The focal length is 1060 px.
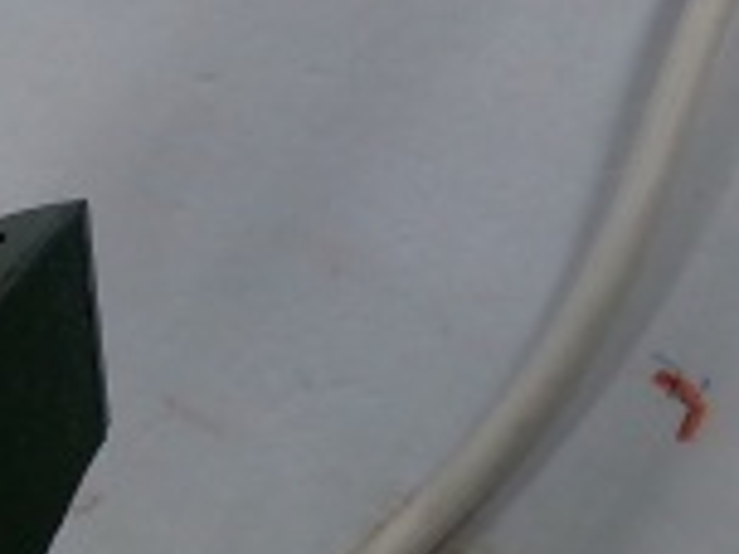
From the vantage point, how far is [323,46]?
0.574ft

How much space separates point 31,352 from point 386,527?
84 millimetres

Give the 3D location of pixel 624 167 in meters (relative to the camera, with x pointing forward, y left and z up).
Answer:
(0.163, -0.040, 0.017)

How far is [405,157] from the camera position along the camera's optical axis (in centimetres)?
17.2

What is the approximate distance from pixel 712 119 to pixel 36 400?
0.385ft

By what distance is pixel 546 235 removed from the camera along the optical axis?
0.168 m

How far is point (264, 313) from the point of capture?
0.563ft

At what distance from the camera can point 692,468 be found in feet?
0.532

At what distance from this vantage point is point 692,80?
0.523 ft

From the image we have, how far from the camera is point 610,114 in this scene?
16.9 cm

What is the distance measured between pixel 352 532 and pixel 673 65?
0.088m

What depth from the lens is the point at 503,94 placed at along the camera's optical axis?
0.171 m

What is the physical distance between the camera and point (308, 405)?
0.556 feet

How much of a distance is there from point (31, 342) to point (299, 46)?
0.312ft

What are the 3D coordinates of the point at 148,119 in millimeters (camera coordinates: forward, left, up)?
(177, 37, 27)

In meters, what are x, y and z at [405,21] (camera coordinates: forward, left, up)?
(0.174, -0.006, 0.042)

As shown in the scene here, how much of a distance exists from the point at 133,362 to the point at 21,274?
0.274 feet

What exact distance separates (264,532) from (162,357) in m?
0.033
